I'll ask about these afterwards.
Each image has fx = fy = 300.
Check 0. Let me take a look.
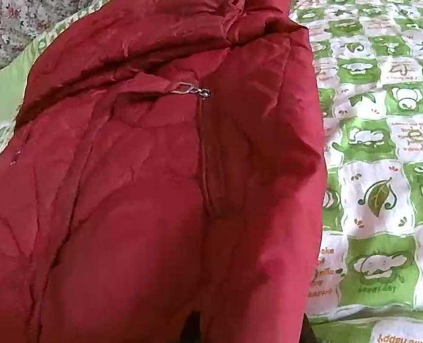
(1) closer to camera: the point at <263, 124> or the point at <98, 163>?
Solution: point at <263, 124>
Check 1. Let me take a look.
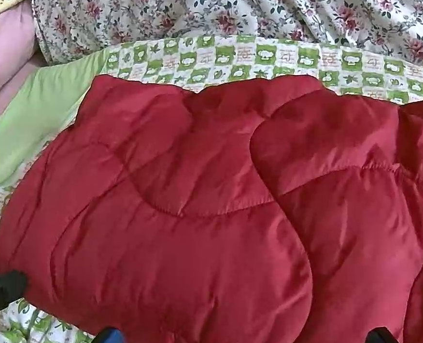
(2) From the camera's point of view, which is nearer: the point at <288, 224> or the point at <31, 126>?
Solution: point at <288, 224>
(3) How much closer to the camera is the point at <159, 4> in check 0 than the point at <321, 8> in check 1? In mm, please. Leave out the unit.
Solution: 137
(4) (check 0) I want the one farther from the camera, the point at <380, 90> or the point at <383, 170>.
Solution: point at <380, 90>
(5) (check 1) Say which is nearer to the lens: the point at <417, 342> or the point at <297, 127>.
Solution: point at <417, 342>
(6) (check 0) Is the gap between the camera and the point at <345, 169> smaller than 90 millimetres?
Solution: No.
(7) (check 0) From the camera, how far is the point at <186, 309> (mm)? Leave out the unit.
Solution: 146
